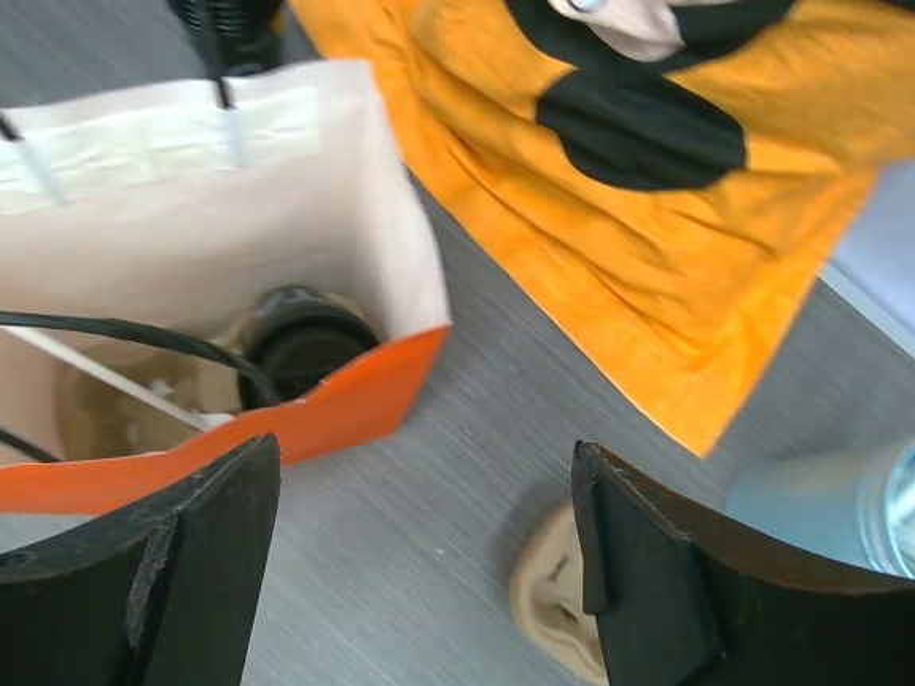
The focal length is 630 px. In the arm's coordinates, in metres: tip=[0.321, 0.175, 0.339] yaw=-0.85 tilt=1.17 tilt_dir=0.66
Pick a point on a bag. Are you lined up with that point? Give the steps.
Bag: at (172, 239)
Where the gripper would land if it went straight down: (369, 531)
Offset right in the image ~ -0.110 m
Offset up in the image ~ 0.131 m
Image right, in the arm's axes = (cos(yaw), sin(yaw)) = (cos(-0.85), sin(-0.85)) = (0.660, -0.751)
Image up, in the arm's axes = (-sin(yaw), cos(yaw)) = (0.751, 0.660)
Move = offset right * image right + offset up * image up = -0.110 * (0.660, -0.751) + 0.131 * (0.751, 0.660) = (0.026, 0.169) m
Goal = tip + move = (0.321, 0.175) + (0.026, 0.169) = (0.347, 0.344) m
Distance to move = sqrt(0.026**2 + 0.169**2) = 0.171 m
Lined up (within 0.02 m)? 0.171 >= 0.02, so no
